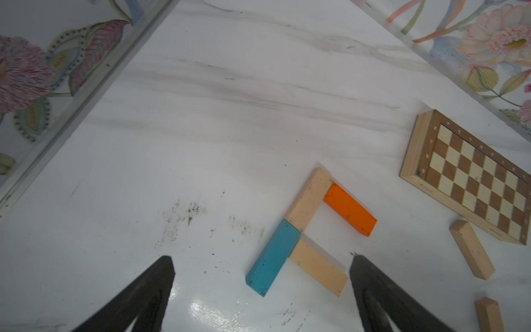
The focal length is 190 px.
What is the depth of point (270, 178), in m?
0.273
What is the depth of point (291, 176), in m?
0.280
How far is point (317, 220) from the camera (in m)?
0.279
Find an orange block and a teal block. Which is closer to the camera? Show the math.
Orange block: pixel (340, 201), depth: about 27.6 cm
Teal block: pixel (281, 244), depth: about 24.9 cm
Depths: 24.9 < 27.6
Answer: teal block
